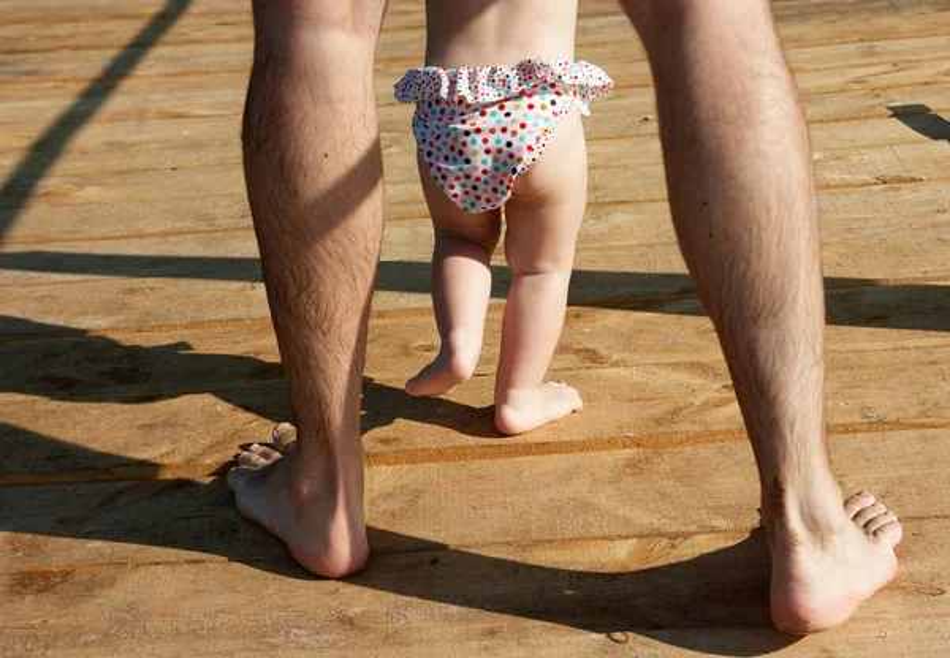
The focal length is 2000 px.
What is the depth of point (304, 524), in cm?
178.2
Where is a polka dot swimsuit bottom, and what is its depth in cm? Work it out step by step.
Location: (493, 121)
Endpoints: (420, 152), (604, 73)
Size in the image = sqrt((604 - 420)^2 + (152 - 73)^2) = 200 px
True size ≈ 19.0 cm
Distance from the camera = focal length * true size / size in the image = 2000 * 19.0 / 200 = 190.0 cm
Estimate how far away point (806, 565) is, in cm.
164.0
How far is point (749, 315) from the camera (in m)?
1.619
